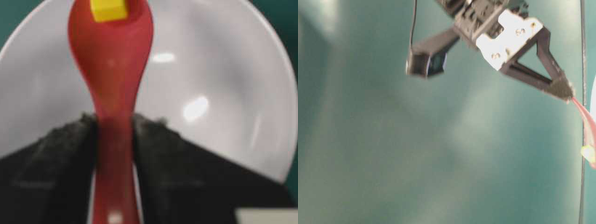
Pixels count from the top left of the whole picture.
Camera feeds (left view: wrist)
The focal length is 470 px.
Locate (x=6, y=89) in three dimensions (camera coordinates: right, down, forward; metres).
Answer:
(-0.080, -0.012, 0.262)

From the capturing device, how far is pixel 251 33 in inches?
9.93

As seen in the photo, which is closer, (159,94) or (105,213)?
(105,213)

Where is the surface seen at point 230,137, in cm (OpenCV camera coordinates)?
(4.6, 1.5, 27.2)

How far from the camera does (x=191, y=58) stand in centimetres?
28.9

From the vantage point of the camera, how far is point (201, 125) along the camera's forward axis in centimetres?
28.4

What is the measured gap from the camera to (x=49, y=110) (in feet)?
0.915

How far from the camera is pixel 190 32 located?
284 mm

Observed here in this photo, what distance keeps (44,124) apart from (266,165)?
0.127 m

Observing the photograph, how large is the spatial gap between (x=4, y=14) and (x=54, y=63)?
94 millimetres

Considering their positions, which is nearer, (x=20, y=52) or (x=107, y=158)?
(x=107, y=158)

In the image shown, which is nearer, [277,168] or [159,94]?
[277,168]

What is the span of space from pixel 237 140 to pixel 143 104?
0.061m

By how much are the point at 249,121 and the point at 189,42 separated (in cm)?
6.1

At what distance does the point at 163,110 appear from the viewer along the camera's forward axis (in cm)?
28.8

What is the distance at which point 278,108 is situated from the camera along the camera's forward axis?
240mm

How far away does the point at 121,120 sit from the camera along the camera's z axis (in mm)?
165
